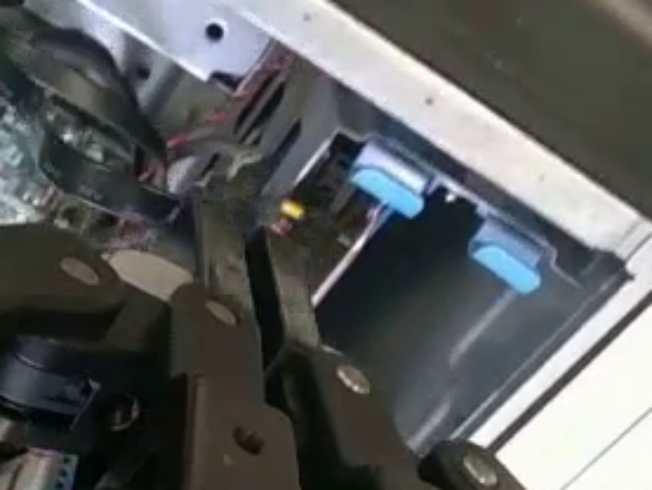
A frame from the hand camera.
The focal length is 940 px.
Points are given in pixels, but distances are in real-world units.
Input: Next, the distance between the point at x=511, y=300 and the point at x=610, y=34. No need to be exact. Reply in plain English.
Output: 0.09 metres or so.
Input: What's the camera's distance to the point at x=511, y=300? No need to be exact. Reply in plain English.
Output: Around 0.25 metres.
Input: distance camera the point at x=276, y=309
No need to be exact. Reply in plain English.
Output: Close to 0.14 metres.
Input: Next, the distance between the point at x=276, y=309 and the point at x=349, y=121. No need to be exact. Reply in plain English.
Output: I get 0.07 metres.
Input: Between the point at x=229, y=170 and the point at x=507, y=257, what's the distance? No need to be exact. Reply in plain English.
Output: Somewhere around 0.08 metres.
